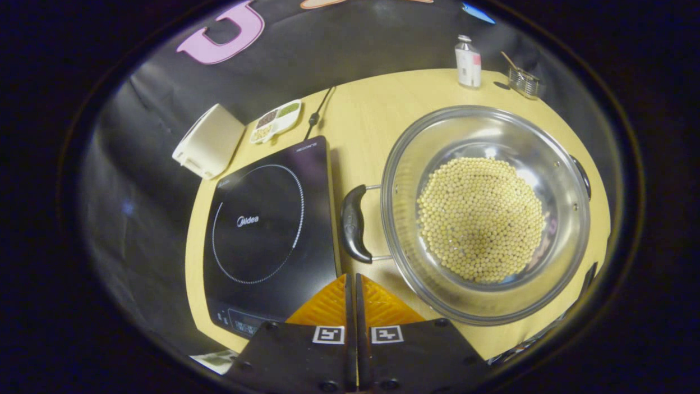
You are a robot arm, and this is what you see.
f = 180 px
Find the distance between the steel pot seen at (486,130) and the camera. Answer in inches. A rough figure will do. ~7 in
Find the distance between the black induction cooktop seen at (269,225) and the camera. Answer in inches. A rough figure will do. ~9 in
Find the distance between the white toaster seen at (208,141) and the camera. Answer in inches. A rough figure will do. ~14 in
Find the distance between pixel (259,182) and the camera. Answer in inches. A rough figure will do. ~10 in
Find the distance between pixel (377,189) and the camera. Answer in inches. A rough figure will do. ~10 in
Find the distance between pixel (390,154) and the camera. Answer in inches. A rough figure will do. ~7 in
